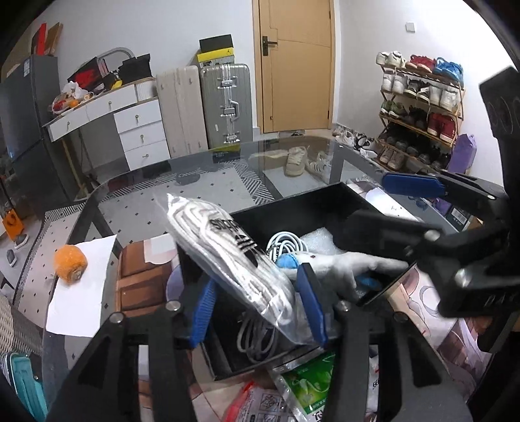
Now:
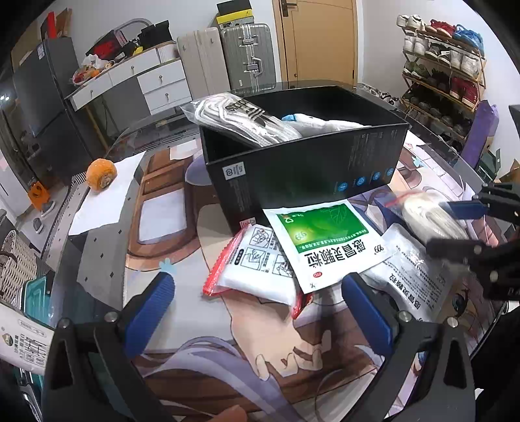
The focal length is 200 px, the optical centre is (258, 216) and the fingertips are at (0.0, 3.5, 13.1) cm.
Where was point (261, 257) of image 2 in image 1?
[272, 420]
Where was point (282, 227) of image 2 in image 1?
[289, 389]
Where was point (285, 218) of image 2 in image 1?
[291, 379]
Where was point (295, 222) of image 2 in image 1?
[302, 381]
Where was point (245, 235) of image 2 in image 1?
[253, 399]
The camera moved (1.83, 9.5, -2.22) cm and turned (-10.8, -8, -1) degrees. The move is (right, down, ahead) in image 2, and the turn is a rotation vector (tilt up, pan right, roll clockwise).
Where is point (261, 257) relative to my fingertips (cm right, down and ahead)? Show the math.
In image 1: (272, 420)
Lens distortion: too large to triangulate
Depth by eye ≈ 12.5 cm
Right of the camera = (x - centre x) × depth / focal length = (261 - 258) × 12.5 / 200 = 0.2 cm
Down from the camera = (y - centre y) × depth / focal length = (257 - 216) × 12.5 / 200 = 2.6 cm
From the fingertips = (right, down, depth) - fingertips = (0.2, 2.6, 12.5) - (0.0, 3.5, 13.1) = (0.2, -0.9, -0.6) cm
Between the fingers? yes
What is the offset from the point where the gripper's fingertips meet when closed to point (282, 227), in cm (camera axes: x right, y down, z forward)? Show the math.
In image 1: (289, 389)
Lens distortion: too large to triangulate
Depth by eye ≈ 13.7 cm
Right of the camera = (x - centre x) × depth / focal length = (282 - 258) × 13.7 / 200 = 1.6 cm
Down from the camera = (y - centre y) × depth / focal length = (227 - 216) × 13.7 / 200 = 0.8 cm
From the fingertips = (right, down, depth) - fingertips = (1.6, 0.8, 13.7) - (0.0, 3.5, 13.1) = (1.6, -2.7, 0.6) cm
Between the fingers? no
